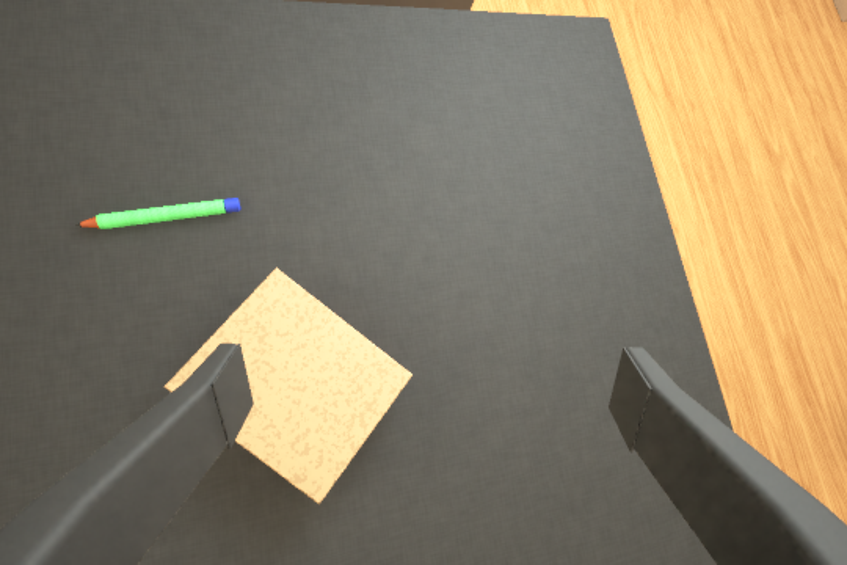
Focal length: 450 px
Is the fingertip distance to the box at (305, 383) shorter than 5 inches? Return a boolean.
false
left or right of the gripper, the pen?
left
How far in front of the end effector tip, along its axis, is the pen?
8.1 inches
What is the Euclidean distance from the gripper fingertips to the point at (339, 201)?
10.5 inches
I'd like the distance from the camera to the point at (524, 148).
16.3 inches
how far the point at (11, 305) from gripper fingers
12.5 inches
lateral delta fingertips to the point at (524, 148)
3.3 inches to the right
